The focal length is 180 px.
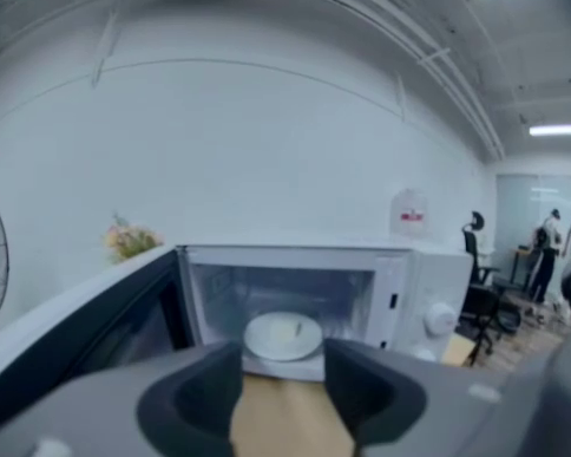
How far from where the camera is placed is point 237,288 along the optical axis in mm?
465

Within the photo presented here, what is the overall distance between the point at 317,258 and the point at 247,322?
0.254 meters

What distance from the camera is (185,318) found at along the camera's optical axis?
249mm

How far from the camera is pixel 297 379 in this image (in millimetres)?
243

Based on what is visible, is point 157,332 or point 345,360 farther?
point 157,332

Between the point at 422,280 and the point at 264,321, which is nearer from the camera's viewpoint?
the point at 422,280

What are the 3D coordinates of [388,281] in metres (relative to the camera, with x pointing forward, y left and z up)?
(0.208, -0.136, -0.067)

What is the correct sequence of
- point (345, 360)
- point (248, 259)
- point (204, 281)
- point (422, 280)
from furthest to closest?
point (204, 281)
point (248, 259)
point (422, 280)
point (345, 360)

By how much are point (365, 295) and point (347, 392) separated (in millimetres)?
215

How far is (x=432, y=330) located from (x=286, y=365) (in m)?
0.227

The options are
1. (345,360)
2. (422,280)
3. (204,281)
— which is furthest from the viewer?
(204,281)

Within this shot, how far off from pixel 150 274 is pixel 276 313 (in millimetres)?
264

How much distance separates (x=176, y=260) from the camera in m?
0.245

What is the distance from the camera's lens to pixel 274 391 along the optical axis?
8.86 inches

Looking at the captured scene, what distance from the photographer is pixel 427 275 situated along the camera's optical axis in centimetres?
17.0

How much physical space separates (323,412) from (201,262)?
30.0 centimetres

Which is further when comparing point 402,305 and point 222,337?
point 222,337

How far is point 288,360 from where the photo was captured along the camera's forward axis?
0.249 metres

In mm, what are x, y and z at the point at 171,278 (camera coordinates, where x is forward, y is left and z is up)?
(233, 172, -71)

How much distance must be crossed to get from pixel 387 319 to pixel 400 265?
0.080m

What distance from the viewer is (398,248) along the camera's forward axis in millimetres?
202

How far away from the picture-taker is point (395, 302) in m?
0.205

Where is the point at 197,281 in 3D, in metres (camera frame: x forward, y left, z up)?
(0.267, 0.146, -0.086)
